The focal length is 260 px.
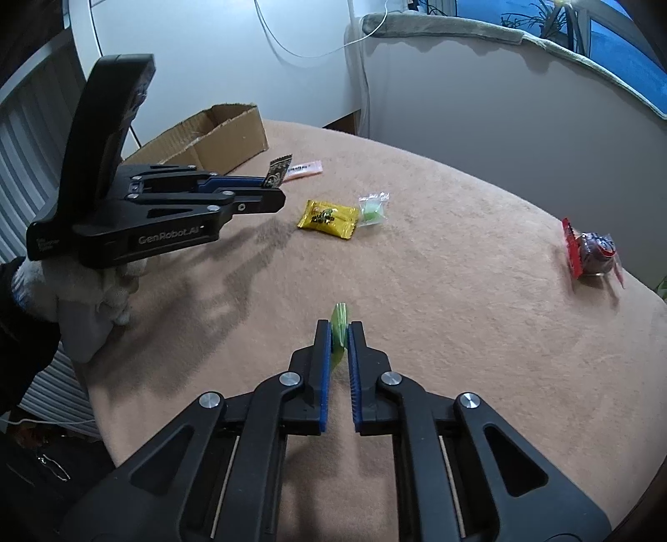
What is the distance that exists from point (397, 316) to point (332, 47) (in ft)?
2.296

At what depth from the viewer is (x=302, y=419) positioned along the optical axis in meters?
0.064

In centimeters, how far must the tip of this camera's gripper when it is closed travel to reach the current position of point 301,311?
4.1

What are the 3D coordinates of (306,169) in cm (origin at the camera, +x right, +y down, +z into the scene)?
(-3.0, -10.0, 25.8)

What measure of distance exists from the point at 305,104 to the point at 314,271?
56.4 cm

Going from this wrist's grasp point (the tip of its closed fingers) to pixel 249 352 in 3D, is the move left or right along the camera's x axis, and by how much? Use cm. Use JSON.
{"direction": "left", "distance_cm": 5.5}

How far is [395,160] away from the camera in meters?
0.255

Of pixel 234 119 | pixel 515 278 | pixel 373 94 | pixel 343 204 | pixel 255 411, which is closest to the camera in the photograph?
pixel 255 411

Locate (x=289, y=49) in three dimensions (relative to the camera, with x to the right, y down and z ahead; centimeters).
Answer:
(-10.4, -49.4, 43.2)

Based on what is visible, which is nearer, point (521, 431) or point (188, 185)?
point (521, 431)

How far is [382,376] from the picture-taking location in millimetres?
78

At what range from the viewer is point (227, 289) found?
18.0cm

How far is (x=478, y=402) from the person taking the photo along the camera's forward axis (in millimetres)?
62

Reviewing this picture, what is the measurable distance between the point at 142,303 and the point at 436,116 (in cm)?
72.8

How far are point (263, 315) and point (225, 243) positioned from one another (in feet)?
0.279

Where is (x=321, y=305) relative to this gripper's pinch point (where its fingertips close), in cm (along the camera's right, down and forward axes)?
(-1.0, -1.0, 3.5)

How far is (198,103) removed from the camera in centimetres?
36.9

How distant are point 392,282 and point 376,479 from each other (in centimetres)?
12.2

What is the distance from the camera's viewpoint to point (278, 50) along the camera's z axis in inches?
16.34

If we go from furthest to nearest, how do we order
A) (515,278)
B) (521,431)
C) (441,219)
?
(441,219)
(515,278)
(521,431)

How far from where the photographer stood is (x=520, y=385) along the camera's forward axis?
110 millimetres

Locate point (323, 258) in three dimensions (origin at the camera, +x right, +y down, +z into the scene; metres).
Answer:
(-0.008, -0.004, 0.187)

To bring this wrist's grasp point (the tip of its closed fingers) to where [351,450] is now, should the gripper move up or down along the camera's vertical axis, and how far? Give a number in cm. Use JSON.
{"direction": "down", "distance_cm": 6.0}

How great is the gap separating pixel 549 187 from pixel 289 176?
0.625m

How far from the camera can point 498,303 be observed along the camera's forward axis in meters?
0.145

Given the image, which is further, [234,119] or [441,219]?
[234,119]

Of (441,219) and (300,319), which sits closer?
(300,319)
